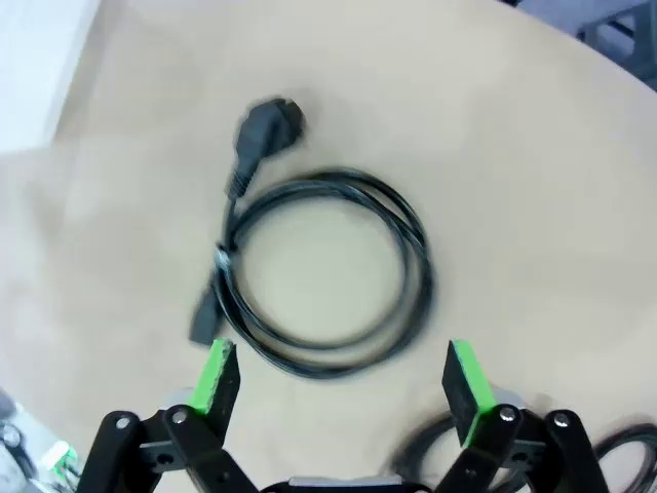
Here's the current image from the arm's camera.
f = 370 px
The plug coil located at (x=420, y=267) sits 24.4 cm from the camera.
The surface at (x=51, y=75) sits 22.9 cm from the camera.
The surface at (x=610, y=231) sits 21.7 cm from the camera.
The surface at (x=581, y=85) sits 19.7 cm from the camera.
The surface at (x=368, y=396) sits 27.6 cm from the camera.
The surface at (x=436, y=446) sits 27.7 cm from the camera.
